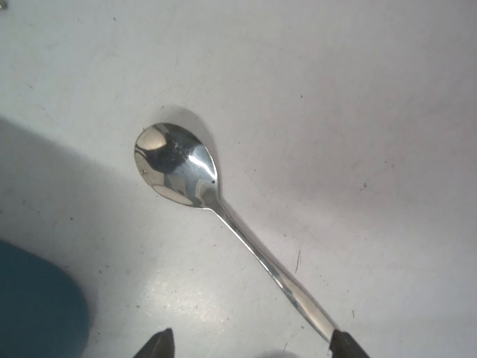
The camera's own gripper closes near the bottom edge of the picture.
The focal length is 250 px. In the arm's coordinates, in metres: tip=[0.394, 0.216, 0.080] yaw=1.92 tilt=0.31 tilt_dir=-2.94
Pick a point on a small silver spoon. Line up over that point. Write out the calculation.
Small silver spoon: at (178, 164)
Where the gripper would land: (248, 275)
Error right in the image ≈ -0.038 m
Error up in the image ≈ 0.064 m
Image right, in the arm's axes = (cos(yaw), sin(yaw)) = (cos(1.92), sin(1.92)) = (-0.342, 0.940)
Image up, in the arm's axes = (-sin(yaw), cos(yaw)) = (-0.940, -0.342)
Move = error right × image right + error up × image up = -0.038 × (-0.342, 0.940) + 0.064 × (-0.940, -0.342) = (-0.047, -0.058) m
New position = tip + move = (0.394, 0.216) + (-0.047, -0.058) = (0.347, 0.158) m
Length of the move = √((-0.047)² + (-0.058)²) = 0.075 m
Lined up before moving (within 0.02 m)? 0.075 ≥ 0.02, so no
